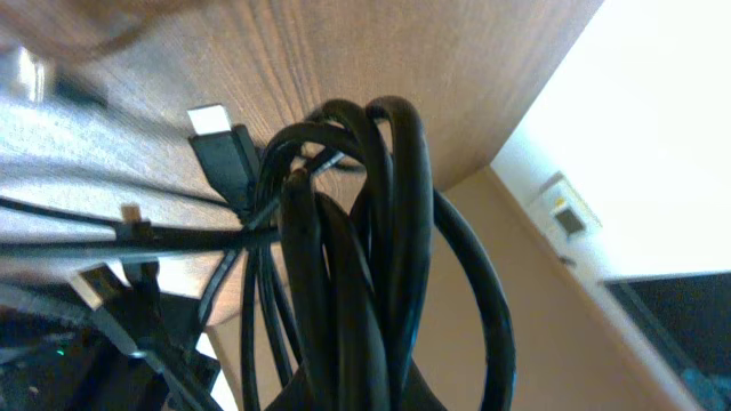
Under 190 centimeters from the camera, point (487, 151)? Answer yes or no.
Yes
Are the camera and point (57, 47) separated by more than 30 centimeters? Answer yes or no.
No
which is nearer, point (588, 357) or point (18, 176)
Point (18, 176)
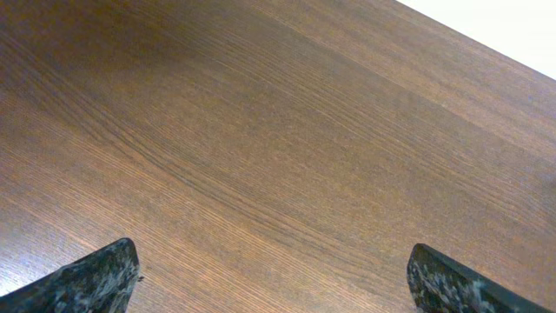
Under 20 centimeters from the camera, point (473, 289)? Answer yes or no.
Yes
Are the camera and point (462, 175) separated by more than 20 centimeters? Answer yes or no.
Yes
